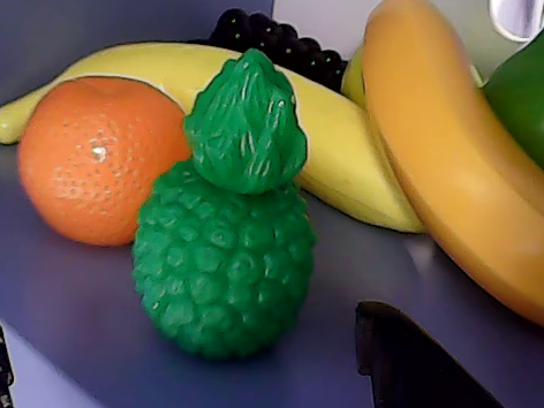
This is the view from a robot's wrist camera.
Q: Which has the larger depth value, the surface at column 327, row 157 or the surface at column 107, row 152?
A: surface at column 327, row 157
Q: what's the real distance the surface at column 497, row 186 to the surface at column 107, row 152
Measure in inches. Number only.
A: 4.2
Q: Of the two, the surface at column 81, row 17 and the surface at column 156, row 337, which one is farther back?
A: surface at column 81, row 17
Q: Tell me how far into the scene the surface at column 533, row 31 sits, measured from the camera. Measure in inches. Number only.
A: 13.0
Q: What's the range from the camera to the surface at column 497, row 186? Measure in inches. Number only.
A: 7.7
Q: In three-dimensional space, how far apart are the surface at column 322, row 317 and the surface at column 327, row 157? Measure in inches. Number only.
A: 2.6
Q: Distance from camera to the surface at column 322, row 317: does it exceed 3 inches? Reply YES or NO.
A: YES
